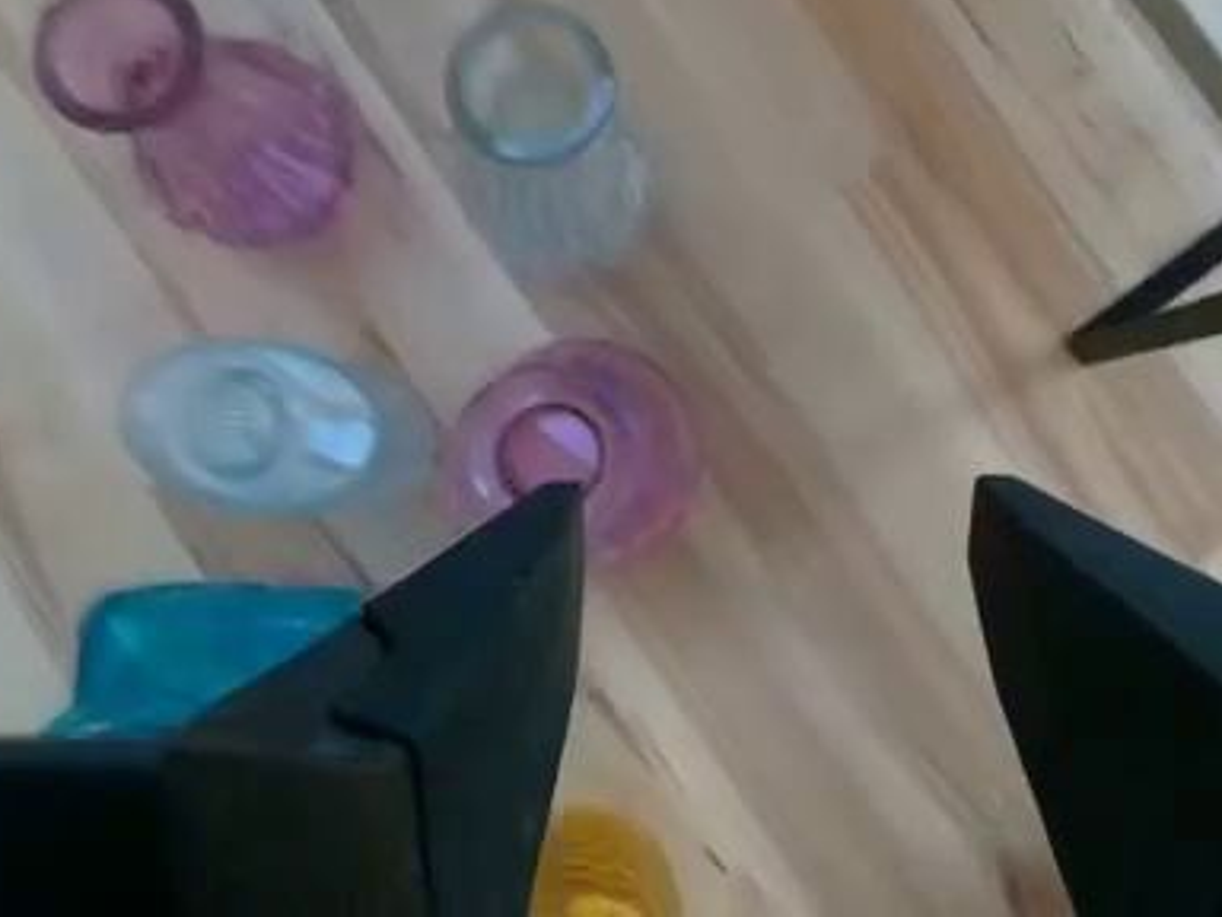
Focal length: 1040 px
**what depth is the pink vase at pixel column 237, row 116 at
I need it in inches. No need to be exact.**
About 10 in from the camera.

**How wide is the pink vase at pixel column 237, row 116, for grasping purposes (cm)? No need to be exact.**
I'd say 4 cm.

